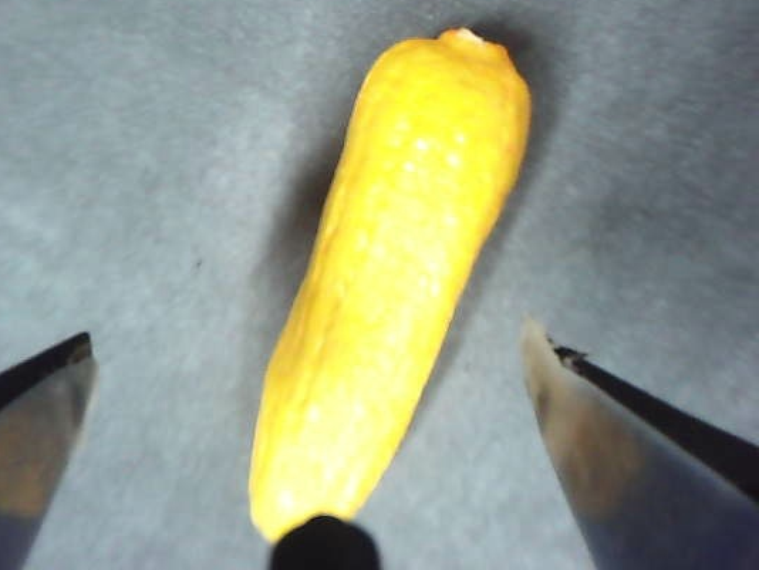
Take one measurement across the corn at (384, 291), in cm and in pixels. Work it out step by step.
Physical size ≈ 3.4 cm
Endpoints: (309, 267), (452, 314)
Apparent size = √((452 − 309)² + (314 − 267)²) = 151 px
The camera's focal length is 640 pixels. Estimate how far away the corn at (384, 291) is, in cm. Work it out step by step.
Depth = focal length × physical size ÷ apparent size = 640 × 3.4 ÷ 151 = 14.4 cm
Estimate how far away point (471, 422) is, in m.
0.18
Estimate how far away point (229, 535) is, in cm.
19.1
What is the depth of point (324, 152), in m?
0.17
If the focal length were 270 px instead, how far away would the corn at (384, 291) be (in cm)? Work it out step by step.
Depth = focal length × physical size ÷ apparent size = 270 × 3.4 ÷ 151 = 6.1 cm
